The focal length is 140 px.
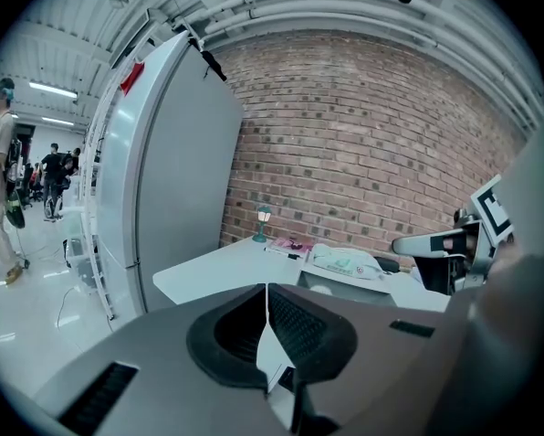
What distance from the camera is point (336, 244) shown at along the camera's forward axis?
69.0 centimetres

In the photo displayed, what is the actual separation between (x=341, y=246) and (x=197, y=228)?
2.407ft

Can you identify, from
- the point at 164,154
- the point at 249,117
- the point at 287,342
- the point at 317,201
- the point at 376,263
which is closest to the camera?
the point at 287,342

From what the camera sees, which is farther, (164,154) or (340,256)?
(164,154)

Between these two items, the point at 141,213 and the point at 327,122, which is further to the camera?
the point at 327,122

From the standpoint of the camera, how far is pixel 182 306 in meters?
0.064

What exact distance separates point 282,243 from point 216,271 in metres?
0.357

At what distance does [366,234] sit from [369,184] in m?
0.260

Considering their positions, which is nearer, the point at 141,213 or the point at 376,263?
the point at 376,263

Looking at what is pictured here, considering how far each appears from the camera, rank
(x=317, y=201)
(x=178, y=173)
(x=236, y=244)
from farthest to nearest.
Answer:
1. (x=317, y=201)
2. (x=236, y=244)
3. (x=178, y=173)

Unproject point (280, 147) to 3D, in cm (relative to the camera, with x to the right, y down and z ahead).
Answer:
(5.2, -40.1, 73.5)

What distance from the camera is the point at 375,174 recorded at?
1.997 feet

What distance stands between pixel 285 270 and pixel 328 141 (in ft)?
2.227

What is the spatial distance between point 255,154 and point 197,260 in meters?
0.660

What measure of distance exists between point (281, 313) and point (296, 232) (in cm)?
67.2

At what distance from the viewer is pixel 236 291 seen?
0.092 metres

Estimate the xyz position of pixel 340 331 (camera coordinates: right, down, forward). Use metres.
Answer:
(0.030, 0.049, 0.047)

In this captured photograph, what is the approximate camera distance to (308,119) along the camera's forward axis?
67.8 cm

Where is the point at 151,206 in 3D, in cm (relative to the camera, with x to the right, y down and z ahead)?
(-39.0, -3.9, 35.5)

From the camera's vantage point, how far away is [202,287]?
0.279 m

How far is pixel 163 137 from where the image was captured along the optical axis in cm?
33.2

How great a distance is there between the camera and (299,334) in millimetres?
67

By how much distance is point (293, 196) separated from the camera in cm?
73.7
